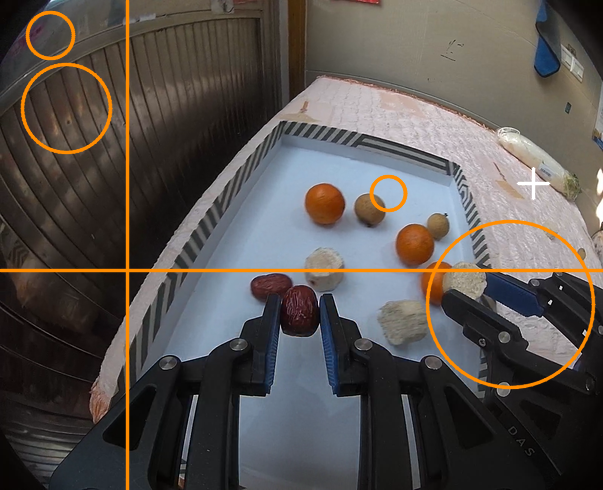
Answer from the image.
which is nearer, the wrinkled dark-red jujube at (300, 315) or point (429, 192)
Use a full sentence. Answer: For the wrinkled dark-red jujube at (300, 315) versus point (429, 192), closer to the camera is the wrinkled dark-red jujube at (300, 315).
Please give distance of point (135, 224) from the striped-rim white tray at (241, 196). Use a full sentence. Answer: The Euclidean distance from point (135, 224) to the striped-rim white tray at (241, 196) measures 20.6cm.
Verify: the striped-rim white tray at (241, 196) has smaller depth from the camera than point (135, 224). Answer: yes
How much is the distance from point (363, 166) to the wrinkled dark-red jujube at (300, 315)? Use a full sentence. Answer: Going straight from point (363, 166) to the wrinkled dark-red jujube at (300, 315) covers 20.3cm.
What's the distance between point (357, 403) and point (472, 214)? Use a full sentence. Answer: The distance separating point (357, 403) and point (472, 214) is roughly 19.1cm.
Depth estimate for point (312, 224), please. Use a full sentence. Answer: Looking through the camera, point (312, 224) is about 19.8cm away.
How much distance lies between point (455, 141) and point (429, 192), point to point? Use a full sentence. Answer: Point (455, 141) and point (429, 192) sit about 22.4cm from each other.
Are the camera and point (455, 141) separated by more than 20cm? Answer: yes
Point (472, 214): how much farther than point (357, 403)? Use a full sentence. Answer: With point (357, 403) set to zero depth, point (472, 214) sits at 5.7cm.
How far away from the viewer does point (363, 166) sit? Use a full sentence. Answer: Along the camera's viewing axis, point (363, 166) is 25.0cm out.
